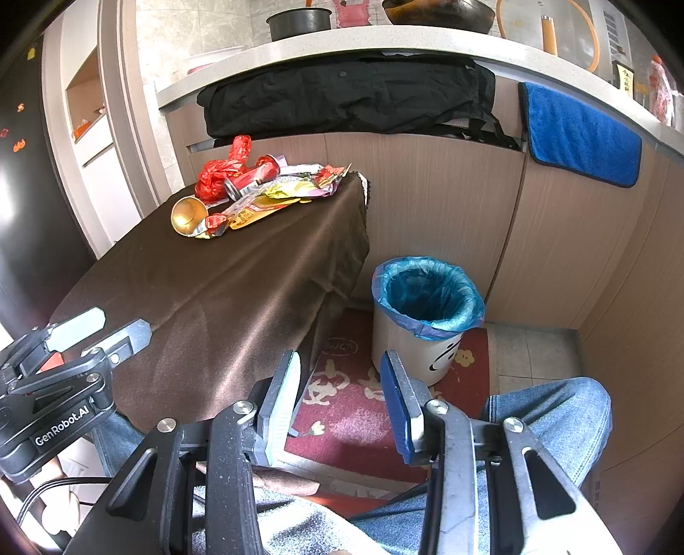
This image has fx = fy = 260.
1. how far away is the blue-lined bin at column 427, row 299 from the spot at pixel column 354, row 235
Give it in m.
0.286 metres
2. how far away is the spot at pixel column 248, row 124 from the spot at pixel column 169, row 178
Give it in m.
0.330 metres
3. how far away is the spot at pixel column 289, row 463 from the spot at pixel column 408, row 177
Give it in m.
0.737 metres
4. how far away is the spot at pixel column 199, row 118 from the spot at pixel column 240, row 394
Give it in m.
0.710 metres
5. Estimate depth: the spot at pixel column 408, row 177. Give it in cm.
52.3 centimetres
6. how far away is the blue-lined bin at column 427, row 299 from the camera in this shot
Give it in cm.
66.8 centimetres
